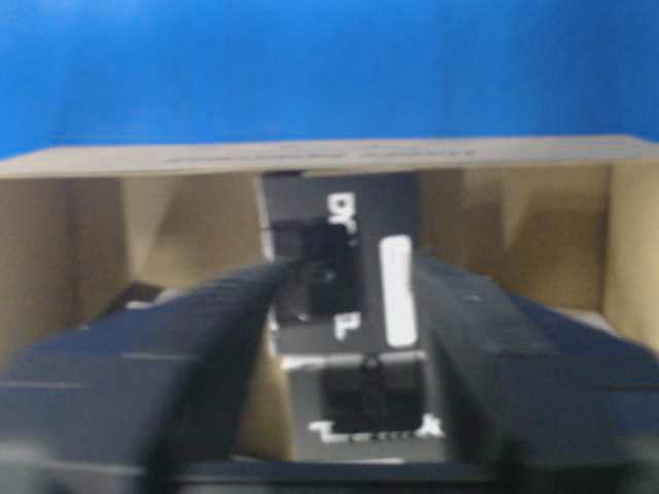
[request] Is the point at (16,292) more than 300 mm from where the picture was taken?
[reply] nope
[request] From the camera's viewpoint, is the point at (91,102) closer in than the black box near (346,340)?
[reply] nope
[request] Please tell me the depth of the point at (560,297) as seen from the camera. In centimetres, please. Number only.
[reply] 25.6
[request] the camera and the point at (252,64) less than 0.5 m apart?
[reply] yep
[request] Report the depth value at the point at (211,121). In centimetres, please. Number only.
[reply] 24.7
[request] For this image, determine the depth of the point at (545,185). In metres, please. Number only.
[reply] 0.245
